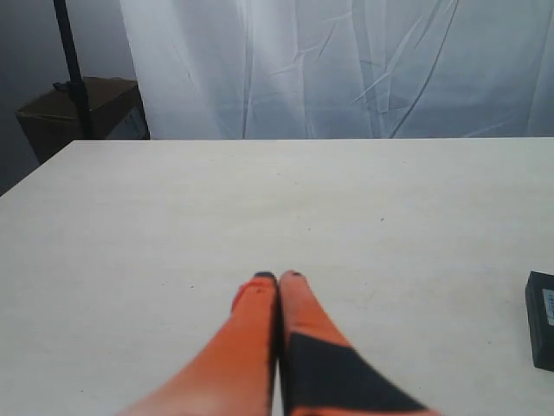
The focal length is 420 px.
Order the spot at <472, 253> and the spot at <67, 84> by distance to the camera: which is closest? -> spot at <472, 253>
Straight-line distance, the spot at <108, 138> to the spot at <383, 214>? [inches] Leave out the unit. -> 25.6
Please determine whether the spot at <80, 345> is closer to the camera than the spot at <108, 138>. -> Yes
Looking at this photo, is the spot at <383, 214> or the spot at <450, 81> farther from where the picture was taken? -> spot at <450, 81>
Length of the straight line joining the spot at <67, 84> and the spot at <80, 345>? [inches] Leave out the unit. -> 24.5
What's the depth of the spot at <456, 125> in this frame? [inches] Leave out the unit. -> 32.1
